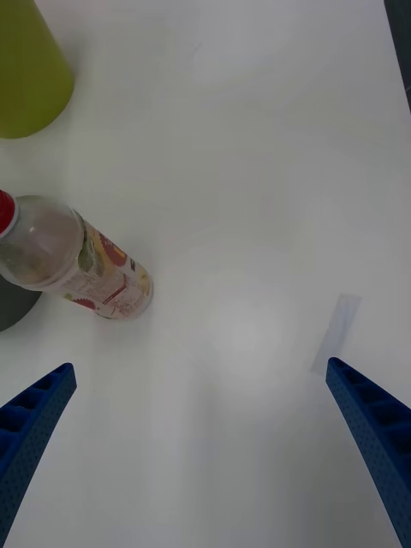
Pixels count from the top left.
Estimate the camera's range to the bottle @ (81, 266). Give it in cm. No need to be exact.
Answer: around 24 cm
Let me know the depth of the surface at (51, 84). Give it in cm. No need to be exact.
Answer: around 45 cm
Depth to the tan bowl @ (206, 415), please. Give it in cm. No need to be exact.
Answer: not in the image
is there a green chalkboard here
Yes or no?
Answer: no
